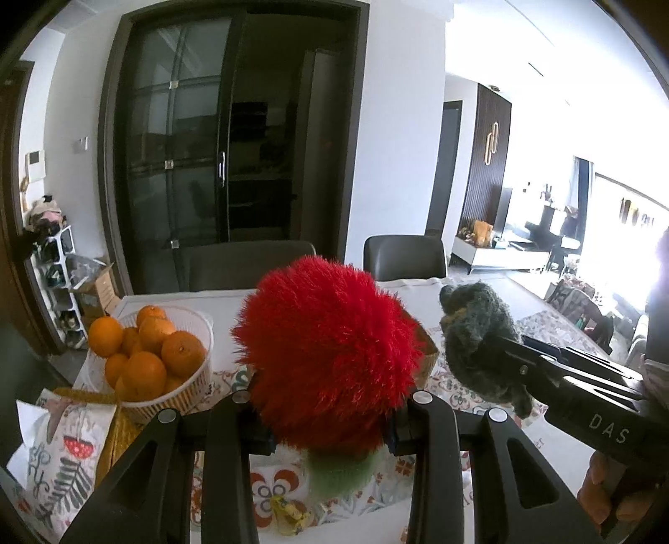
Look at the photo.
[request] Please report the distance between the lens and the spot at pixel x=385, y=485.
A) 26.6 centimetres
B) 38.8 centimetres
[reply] A
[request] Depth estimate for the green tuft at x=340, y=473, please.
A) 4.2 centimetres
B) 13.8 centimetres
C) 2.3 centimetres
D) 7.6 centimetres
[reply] D
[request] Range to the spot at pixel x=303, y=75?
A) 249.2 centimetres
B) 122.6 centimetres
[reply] B
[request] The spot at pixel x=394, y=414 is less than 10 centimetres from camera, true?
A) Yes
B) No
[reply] A
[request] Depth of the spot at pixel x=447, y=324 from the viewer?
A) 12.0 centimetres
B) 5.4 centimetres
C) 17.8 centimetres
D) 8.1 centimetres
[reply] A
